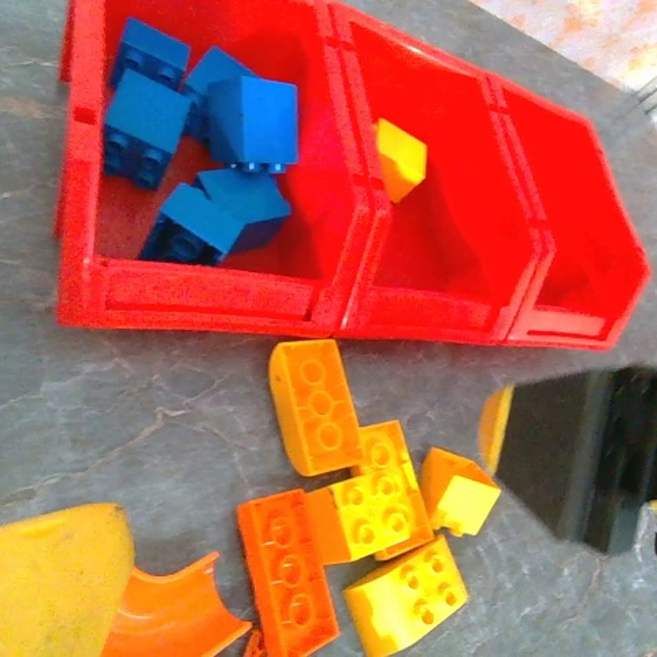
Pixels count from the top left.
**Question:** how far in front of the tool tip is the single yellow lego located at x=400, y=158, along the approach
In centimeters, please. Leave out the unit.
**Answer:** 29.1

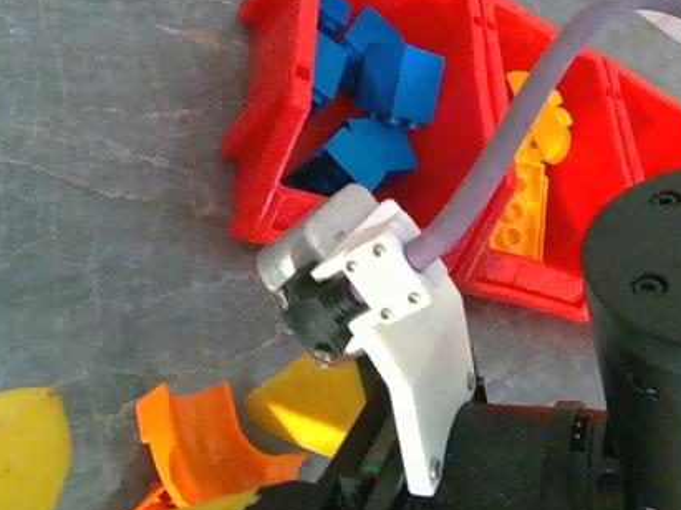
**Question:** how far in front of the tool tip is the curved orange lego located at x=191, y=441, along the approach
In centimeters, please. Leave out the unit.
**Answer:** 10.7

